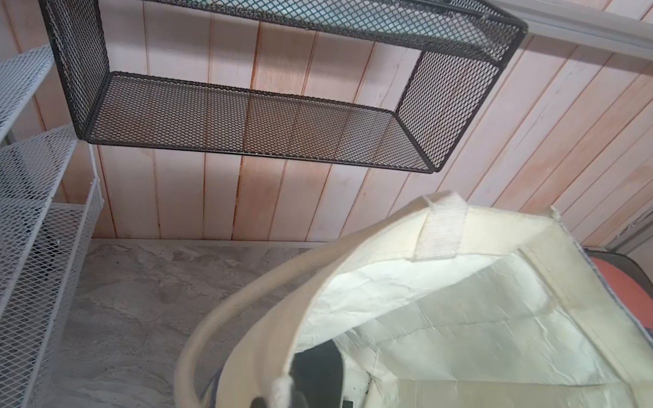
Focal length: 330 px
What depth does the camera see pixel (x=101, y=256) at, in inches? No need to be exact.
17 in, roughly.

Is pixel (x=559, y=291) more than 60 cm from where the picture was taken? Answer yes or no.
no

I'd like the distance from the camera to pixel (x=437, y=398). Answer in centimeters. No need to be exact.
Roughly 32 cm.

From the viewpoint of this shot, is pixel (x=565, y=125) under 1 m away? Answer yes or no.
yes

